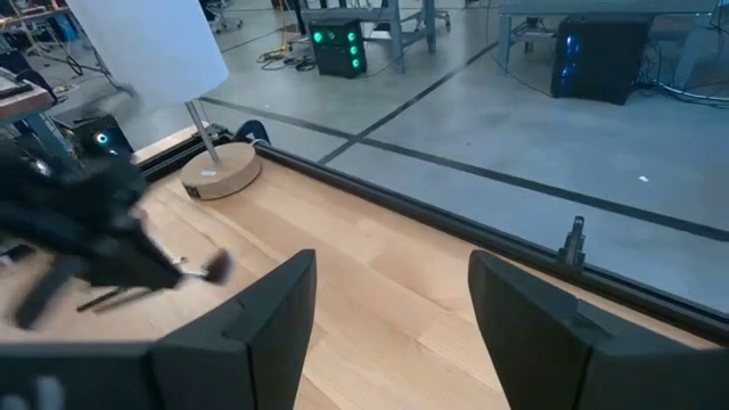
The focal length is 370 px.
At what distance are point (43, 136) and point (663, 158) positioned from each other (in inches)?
113.74

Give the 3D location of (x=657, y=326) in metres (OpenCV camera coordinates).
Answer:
(0.275, 0.110, 0.341)

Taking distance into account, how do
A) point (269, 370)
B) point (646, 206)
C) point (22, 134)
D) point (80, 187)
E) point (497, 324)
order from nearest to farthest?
point (269, 370), point (497, 324), point (80, 187), point (22, 134), point (646, 206)

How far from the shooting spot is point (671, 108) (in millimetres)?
2273

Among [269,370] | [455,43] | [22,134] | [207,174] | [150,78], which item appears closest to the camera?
[269,370]

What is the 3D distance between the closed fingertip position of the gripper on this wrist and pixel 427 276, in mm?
332

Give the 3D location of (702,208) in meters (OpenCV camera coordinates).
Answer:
(1.485, 0.007, 1.602)

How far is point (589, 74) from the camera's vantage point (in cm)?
243.3

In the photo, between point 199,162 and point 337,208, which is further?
point 199,162

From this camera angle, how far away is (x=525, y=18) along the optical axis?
3029 millimetres

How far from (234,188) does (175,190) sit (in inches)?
4.98

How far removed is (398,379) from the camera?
34.0cm

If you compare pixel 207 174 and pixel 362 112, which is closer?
pixel 207 174

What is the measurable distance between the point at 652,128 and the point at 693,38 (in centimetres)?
65.8

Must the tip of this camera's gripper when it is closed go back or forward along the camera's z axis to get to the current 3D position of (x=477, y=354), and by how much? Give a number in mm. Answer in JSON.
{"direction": "forward", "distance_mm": 237}

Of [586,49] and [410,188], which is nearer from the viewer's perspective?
[410,188]

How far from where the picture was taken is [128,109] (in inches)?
128.69

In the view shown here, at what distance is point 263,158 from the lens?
71.2cm

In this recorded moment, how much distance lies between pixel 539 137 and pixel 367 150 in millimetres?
1058

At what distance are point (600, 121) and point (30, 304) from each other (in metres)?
2.721

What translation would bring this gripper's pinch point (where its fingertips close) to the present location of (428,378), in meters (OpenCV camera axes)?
(0.051, 0.137, 0.227)

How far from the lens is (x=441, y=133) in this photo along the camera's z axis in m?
2.444

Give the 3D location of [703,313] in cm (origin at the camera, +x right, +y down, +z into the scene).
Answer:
(30.8, 9.6, 33.1)

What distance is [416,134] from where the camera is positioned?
2481 mm

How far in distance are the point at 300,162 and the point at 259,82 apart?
3.396 metres

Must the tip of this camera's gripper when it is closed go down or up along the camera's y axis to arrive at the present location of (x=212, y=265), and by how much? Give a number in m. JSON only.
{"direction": "down", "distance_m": 0.039}

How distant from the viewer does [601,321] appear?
0.211 ft
